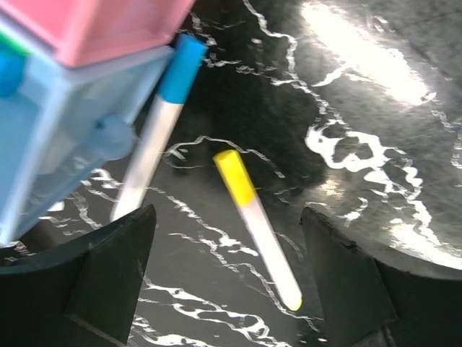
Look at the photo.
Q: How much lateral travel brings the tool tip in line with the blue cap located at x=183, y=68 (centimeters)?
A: left 2.1
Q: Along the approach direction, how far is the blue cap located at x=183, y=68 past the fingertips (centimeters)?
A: 4.1
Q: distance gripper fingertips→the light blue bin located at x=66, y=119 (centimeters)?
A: 9.0
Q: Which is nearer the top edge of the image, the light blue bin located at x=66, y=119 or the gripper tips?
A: the light blue bin located at x=66, y=119
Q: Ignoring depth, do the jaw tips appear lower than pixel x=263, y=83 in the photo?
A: yes
